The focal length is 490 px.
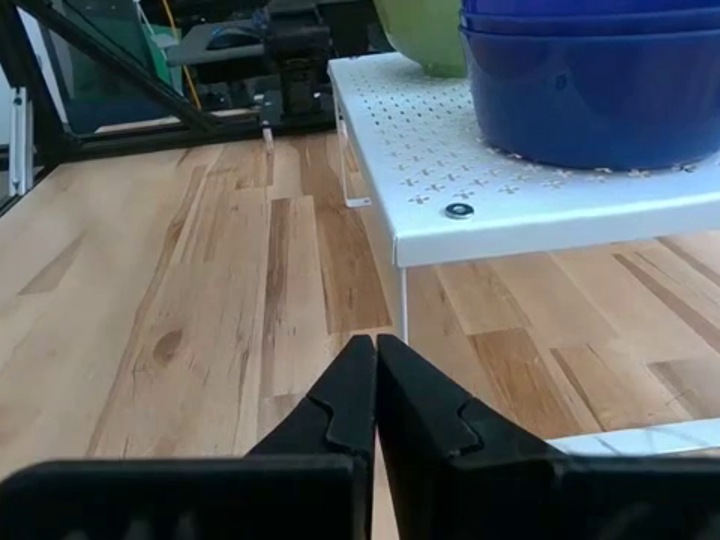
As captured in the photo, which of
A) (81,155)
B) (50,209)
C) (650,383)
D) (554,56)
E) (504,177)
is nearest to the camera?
(554,56)

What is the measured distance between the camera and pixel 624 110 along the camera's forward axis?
6.19 inches

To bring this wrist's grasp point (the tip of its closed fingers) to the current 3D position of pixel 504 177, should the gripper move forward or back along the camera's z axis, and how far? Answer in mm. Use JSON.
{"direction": "forward", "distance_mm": 71}

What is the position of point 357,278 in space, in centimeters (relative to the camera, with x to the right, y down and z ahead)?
(-0.2, 0.6, 38.0)

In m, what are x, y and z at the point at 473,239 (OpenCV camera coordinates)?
(0.035, -0.010, 0.153)

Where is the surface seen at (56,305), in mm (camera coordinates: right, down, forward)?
(-246, 28, 376)

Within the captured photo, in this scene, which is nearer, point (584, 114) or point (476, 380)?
point (584, 114)

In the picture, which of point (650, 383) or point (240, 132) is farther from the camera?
point (240, 132)

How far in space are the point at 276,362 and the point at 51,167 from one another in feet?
1.909

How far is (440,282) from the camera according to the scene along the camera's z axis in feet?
1.200

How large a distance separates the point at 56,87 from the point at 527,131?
27.87 inches

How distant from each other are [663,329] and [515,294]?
3.54 inches

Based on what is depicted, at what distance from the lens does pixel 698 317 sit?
0.317 metres

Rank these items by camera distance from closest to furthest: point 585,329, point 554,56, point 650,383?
point 554,56
point 650,383
point 585,329

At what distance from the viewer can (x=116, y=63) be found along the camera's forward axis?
627 mm

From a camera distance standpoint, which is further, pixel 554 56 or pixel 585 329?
pixel 585 329

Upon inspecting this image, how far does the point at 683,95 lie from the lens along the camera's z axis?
15.3cm

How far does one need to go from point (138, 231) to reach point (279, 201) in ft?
0.480

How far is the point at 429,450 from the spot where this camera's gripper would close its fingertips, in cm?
4.6

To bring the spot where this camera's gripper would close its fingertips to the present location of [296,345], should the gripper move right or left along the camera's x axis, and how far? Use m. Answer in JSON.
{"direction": "left", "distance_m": 0.046}

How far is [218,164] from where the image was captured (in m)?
0.624

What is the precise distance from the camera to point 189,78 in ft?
3.638

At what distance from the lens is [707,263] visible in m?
0.365

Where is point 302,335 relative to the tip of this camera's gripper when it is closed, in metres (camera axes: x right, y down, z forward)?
(-0.044, 0.025, 0.217)

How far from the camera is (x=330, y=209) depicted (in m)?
0.487

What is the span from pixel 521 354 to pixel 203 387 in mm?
194
